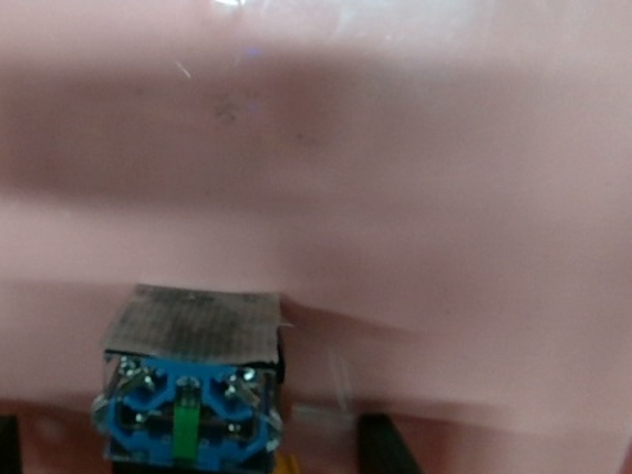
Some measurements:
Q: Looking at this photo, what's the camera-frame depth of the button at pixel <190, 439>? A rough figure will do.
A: 12 centimeters.
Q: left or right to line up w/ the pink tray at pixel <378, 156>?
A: Right.
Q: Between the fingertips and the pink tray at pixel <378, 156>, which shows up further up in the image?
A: The pink tray at pixel <378, 156>.
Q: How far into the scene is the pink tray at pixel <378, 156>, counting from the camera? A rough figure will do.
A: 13 centimeters.
